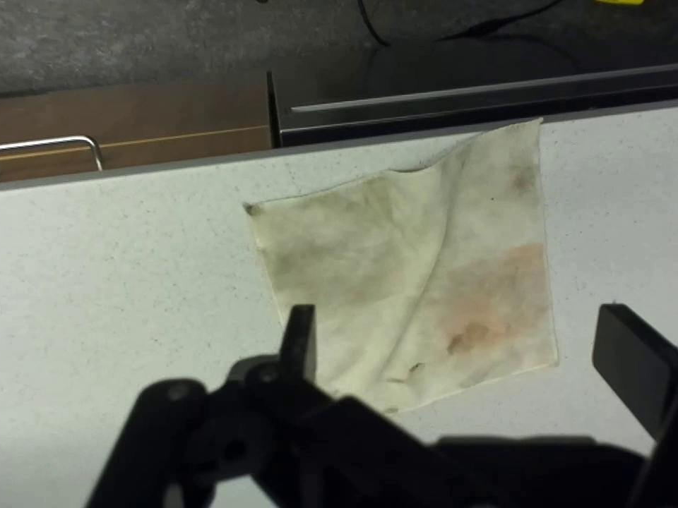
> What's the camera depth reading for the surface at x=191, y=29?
122.8 cm.
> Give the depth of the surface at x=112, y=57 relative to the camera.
123.3 cm.
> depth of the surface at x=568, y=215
50.3 cm.
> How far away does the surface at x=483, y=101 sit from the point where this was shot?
53.7 cm.
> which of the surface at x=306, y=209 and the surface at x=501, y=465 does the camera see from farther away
The surface at x=306, y=209.
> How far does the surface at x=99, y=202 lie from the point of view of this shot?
44.7 cm.
